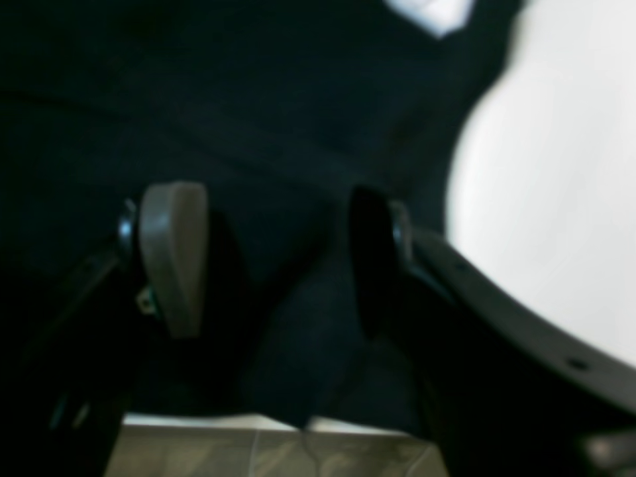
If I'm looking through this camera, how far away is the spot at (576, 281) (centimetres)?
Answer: About 23.3cm.
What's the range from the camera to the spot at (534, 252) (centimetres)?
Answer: About 22.0cm.
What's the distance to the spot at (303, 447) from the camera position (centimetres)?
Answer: About 101.1cm.
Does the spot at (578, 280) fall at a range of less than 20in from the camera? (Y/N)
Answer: Y.
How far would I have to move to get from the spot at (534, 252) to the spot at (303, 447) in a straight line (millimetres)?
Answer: About 993mm.
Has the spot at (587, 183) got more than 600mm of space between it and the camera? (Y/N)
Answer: N.
